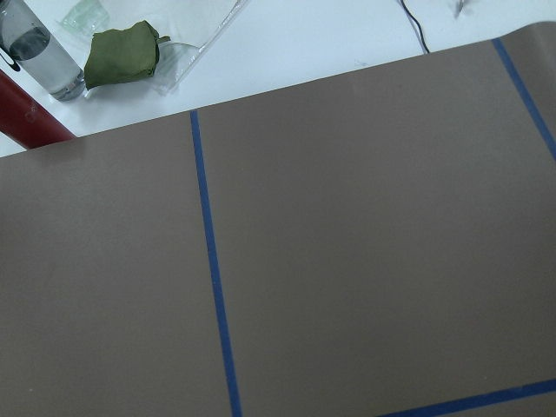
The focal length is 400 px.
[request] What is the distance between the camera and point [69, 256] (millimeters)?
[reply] The depth is 479 mm.
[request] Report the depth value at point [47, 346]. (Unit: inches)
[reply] Roughly 17.5 in from the viewpoint.
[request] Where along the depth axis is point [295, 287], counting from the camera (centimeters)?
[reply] 43.2 cm from the camera.
